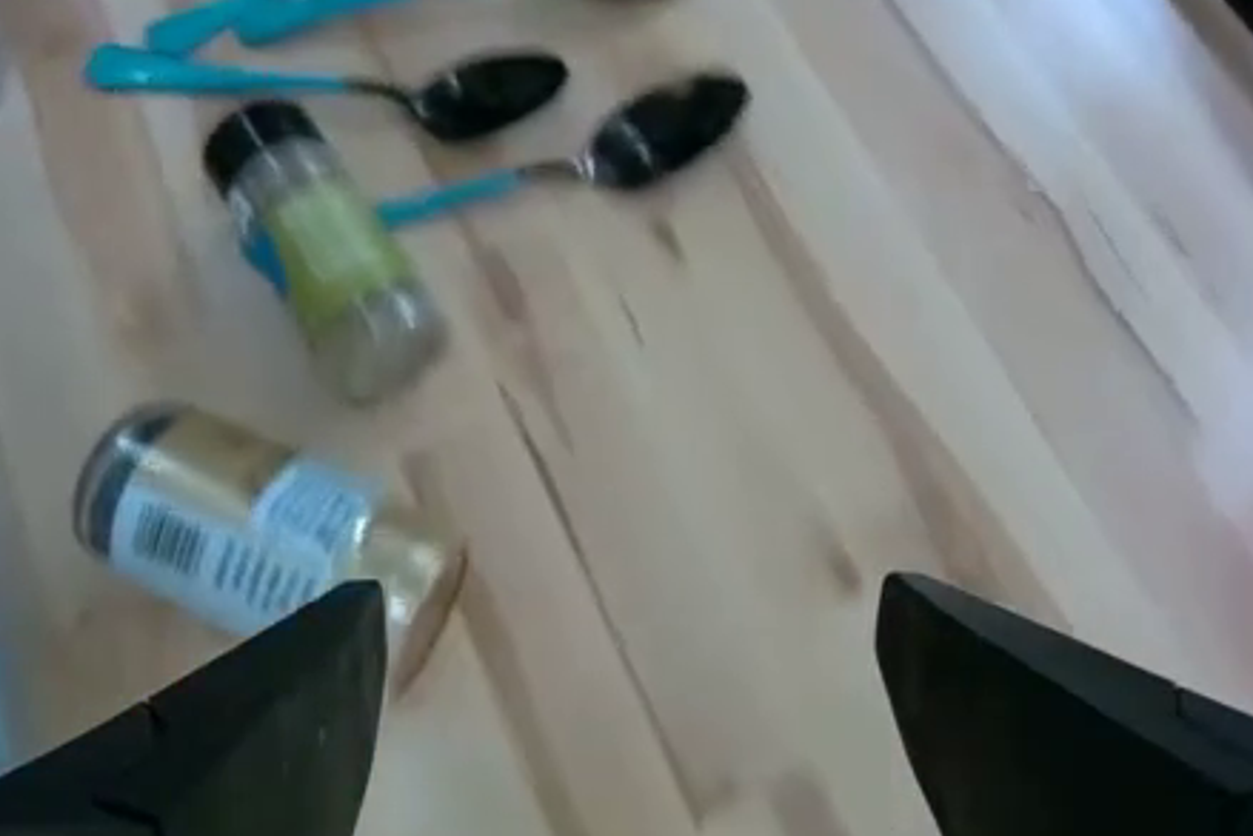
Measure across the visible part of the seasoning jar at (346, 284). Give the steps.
Actual span ≈ 11.4 cm
Endpoints: (241, 109), (405, 383)
Apparent span = √((405 - 241)² + (383 - 109)²) = 319 px
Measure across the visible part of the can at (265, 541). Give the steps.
Actual span ≈ 6.0 cm
Endpoints: (227, 632), (304, 453)
Apparent span = √((304 - 227)² + (632 - 453)²) = 195 px
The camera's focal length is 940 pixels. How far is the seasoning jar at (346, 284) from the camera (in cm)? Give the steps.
Distance from the camera = focal length · actual span / apparent span = 940 · 11.4 / 319 = 33.6 cm
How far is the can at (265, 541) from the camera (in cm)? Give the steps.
Distance from the camera = focal length · actual span / apparent span = 940 · 6.0 / 195 = 28.9 cm
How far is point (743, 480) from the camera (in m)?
0.349
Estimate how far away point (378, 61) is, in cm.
39.4
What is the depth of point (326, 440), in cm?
34.7
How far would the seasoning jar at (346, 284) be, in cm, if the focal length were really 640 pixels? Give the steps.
Distance from the camera = focal length · actual span / apparent span = 640 · 11.4 / 319 = 22.9 cm
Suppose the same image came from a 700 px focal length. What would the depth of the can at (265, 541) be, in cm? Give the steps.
Distance from the camera = focal length · actual span / apparent span = 700 · 6.0 / 195 = 21.5 cm
